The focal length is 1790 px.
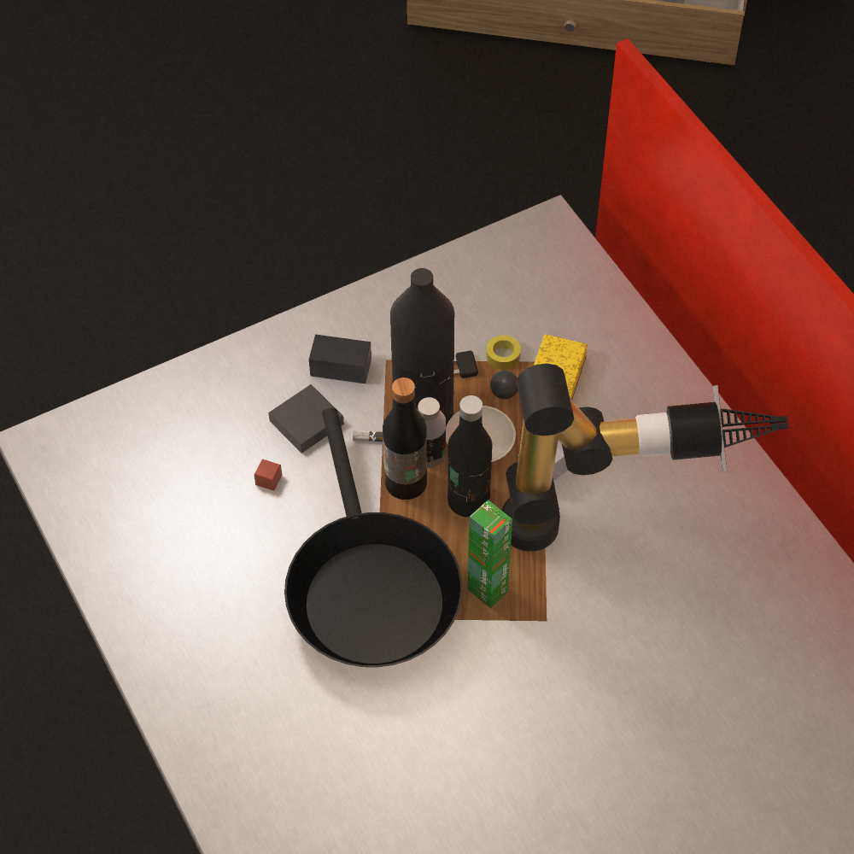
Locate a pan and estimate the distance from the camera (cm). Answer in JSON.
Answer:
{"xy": [371, 580], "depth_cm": 246.6}

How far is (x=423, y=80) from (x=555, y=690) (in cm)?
214.0

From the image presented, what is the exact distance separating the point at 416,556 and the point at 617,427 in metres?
0.340

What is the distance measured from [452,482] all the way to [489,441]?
94 mm

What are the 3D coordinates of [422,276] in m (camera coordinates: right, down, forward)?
(-0.006, -0.200, 2.378)

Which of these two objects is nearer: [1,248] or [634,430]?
[634,430]

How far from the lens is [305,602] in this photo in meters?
2.444

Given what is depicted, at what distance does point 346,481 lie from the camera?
8.202 feet

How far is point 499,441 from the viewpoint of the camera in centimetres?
259.7

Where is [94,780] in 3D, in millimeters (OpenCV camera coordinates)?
(-589, 625, 3173)

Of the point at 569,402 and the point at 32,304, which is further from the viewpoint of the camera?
the point at 32,304

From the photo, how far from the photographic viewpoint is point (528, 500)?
2.399 meters

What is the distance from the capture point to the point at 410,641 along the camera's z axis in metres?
2.412

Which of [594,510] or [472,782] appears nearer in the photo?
[472,782]

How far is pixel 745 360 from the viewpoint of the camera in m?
2.726

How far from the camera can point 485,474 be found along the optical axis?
2454 mm

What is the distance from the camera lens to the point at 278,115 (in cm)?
410.5

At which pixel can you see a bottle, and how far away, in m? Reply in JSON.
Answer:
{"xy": [424, 341], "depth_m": 2.421}

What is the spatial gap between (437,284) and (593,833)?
3.001ft
